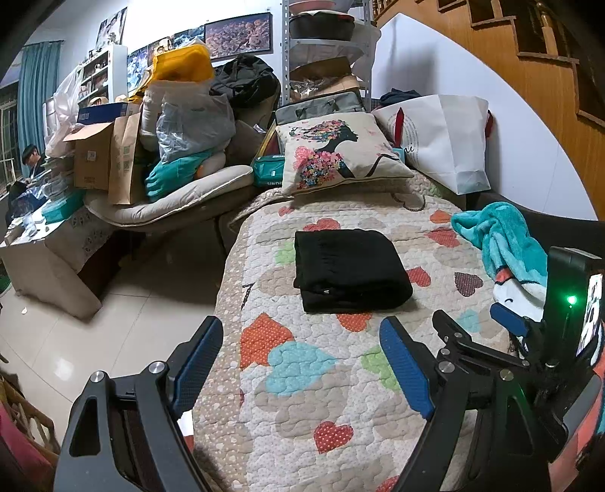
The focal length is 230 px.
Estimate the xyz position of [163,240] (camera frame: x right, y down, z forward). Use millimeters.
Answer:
(-834, -84, 1227)

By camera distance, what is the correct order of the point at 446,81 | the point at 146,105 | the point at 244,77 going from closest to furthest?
the point at 146,105, the point at 446,81, the point at 244,77

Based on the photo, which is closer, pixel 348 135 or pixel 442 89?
pixel 348 135

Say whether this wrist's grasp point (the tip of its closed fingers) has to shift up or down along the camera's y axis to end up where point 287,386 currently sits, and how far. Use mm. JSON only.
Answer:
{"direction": "down", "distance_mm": 136}

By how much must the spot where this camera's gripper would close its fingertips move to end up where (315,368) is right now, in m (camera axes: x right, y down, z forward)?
(0.019, 0.119, 0.158)

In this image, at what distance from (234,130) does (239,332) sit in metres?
0.830

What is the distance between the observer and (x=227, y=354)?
323 mm

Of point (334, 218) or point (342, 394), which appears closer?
point (342, 394)

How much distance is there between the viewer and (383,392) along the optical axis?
0.248m

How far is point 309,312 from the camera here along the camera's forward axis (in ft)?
1.208

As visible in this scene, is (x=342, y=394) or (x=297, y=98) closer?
(x=342, y=394)

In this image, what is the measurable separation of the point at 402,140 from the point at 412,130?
0.062 meters

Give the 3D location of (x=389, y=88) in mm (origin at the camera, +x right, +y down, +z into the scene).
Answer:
(682, -1292, 1371)

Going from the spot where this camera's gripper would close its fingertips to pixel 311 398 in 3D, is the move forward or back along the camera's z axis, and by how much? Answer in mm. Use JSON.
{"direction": "forward", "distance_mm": 121}

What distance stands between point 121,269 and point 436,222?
1.422m

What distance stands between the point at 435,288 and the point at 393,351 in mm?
372

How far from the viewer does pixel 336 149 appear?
60.4cm

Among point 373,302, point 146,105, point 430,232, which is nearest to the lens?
point 373,302

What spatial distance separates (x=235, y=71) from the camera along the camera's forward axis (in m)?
0.982

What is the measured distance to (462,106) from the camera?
0.491 meters

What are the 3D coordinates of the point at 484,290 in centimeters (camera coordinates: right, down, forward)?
(38.4, 7.5, 37.3)

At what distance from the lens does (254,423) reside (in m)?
0.226

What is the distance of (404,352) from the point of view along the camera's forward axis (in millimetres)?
88

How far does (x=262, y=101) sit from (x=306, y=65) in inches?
11.95

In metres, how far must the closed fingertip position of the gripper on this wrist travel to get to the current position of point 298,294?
0.271

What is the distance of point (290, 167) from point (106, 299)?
1.062 metres

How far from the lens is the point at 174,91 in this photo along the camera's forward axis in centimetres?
59.5
